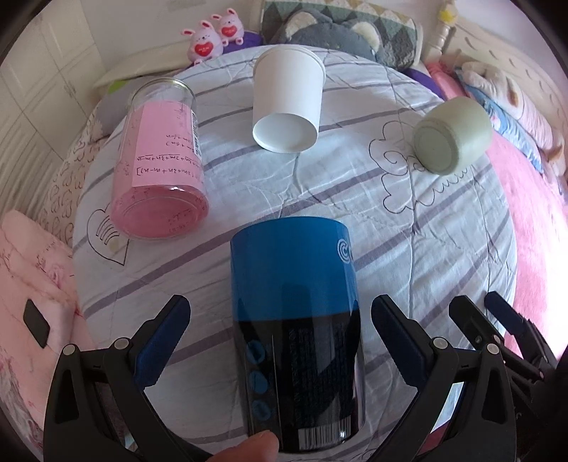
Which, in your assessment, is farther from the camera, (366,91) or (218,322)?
(366,91)

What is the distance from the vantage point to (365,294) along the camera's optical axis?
137mm

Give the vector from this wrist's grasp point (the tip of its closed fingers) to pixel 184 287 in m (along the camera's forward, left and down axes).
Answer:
(0.005, 0.064, 0.001)

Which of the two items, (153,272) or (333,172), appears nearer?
(153,272)

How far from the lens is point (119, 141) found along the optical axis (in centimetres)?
18.9

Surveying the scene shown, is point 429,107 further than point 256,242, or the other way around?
point 429,107

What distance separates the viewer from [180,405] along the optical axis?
0.105 m

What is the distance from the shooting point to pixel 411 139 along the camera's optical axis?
19.6 centimetres

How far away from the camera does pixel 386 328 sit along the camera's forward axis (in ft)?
0.293

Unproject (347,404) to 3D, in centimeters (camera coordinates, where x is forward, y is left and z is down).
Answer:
(6.8, -2.9, 7.1)

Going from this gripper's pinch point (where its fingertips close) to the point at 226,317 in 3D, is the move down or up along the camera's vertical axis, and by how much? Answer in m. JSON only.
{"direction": "down", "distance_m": 0.018}

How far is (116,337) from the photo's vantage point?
0.119m

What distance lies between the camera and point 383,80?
0.245 metres

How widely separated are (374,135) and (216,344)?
231 millimetres

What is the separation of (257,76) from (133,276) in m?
0.197

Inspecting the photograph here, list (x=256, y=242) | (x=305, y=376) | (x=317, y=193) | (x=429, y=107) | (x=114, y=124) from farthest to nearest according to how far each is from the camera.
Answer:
(x=114, y=124) > (x=429, y=107) > (x=317, y=193) > (x=256, y=242) > (x=305, y=376)

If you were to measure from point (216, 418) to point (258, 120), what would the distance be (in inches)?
8.35

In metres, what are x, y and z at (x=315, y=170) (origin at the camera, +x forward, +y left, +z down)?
(0.173, -0.030, -0.053)

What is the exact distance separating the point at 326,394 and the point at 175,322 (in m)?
0.075

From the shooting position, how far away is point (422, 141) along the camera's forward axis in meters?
0.166

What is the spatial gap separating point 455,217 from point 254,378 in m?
0.212

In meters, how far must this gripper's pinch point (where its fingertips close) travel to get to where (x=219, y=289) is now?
0.039

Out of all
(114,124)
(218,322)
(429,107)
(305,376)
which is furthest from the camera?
(114,124)

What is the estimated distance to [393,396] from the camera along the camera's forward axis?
4.18 inches

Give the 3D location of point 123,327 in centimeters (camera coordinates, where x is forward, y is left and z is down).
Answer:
(12.2, 11.6, 7.0)

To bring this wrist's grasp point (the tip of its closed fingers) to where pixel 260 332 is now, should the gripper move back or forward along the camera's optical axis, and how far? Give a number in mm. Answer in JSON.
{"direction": "back", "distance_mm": 49}

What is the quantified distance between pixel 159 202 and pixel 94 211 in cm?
11.7
